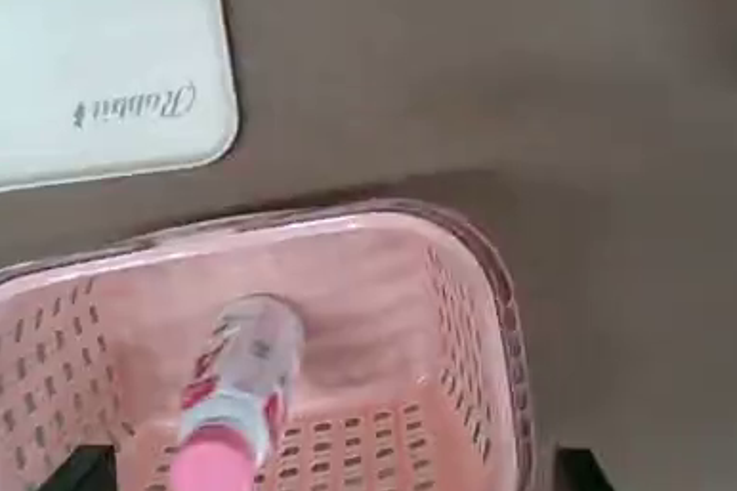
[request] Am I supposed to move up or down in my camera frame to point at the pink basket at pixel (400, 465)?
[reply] down
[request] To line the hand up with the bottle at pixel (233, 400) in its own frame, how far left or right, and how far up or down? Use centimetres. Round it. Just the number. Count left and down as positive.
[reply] +7, +7
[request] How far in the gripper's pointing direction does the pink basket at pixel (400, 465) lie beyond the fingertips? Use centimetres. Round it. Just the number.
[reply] 30
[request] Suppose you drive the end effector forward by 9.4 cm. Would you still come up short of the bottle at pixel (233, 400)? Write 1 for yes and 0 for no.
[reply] 1
